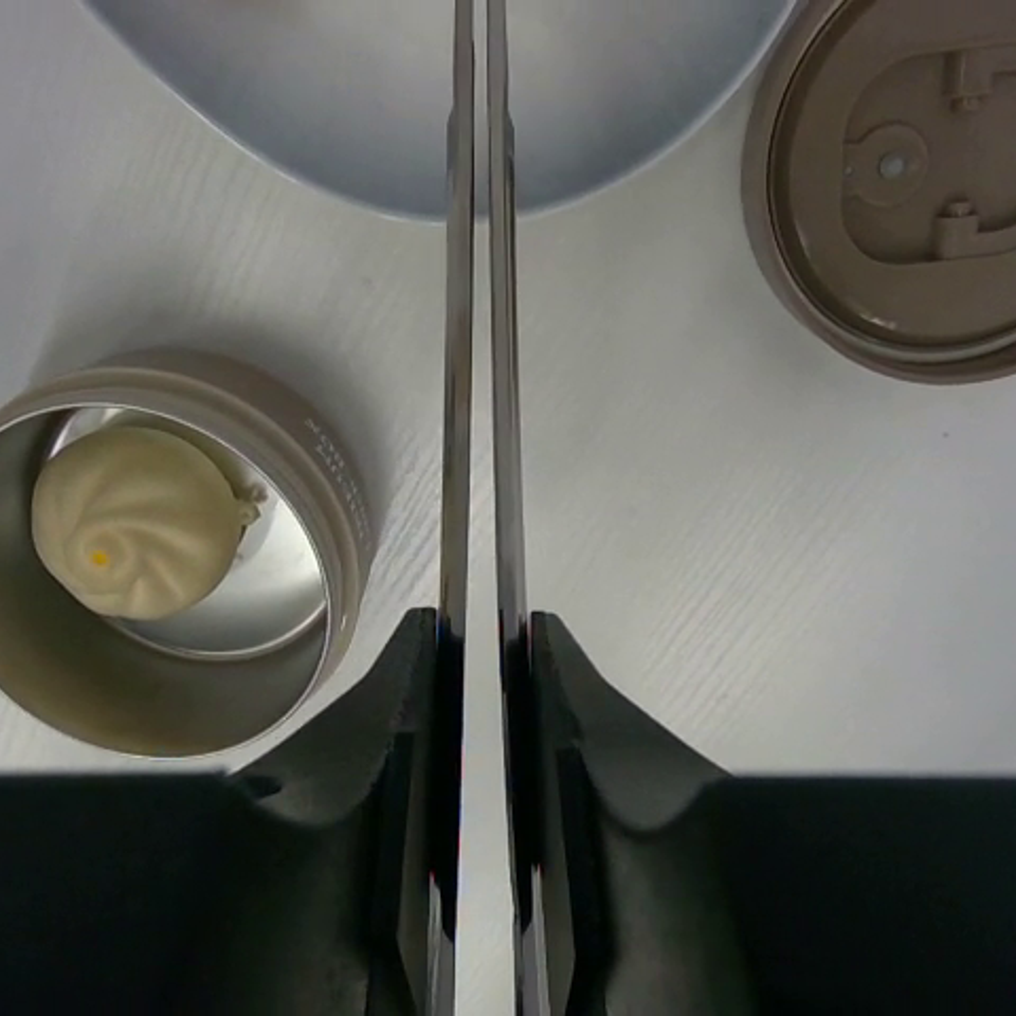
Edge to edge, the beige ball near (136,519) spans 5.7 cm.
